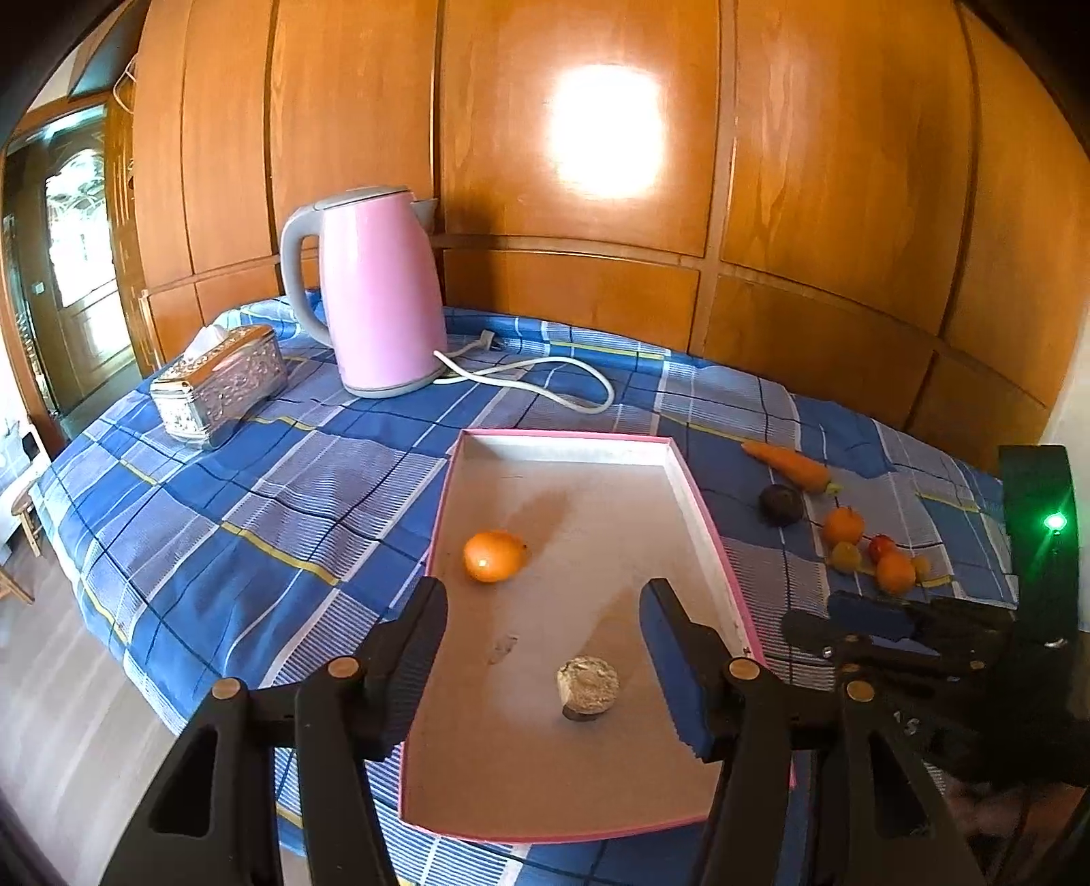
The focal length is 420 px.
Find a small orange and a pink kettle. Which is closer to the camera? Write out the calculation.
Small orange: pixel (494, 555), depth ≈ 24.8 cm
Pink kettle: pixel (383, 333), depth ≈ 41.9 cm
Comparison: 24.8 < 41.9
Answer: small orange
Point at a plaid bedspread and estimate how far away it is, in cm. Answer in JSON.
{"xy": [255, 558], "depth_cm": 26.5}
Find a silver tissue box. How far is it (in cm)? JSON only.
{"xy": [202, 398], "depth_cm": 35.4}
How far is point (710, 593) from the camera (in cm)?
26.0
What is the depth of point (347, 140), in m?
0.450
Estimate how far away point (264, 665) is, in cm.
19.4
